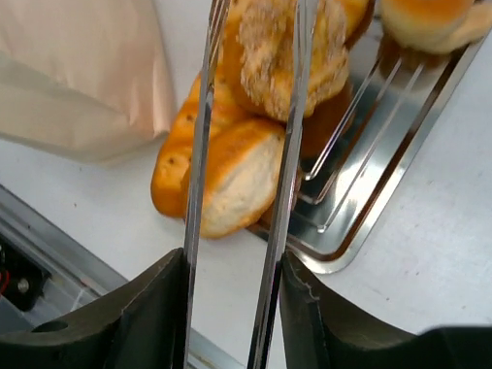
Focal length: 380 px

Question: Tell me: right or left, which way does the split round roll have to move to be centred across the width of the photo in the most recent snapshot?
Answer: left

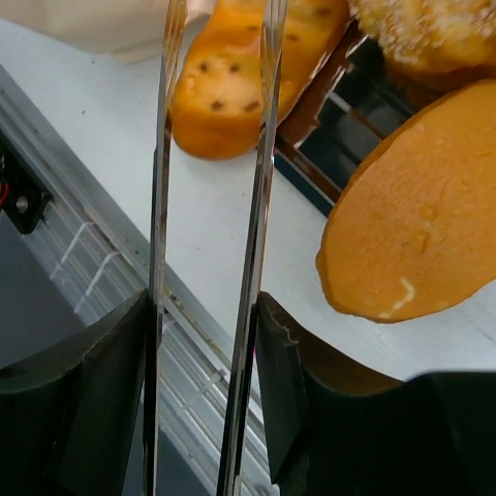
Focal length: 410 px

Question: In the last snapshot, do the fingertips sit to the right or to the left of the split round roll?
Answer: left

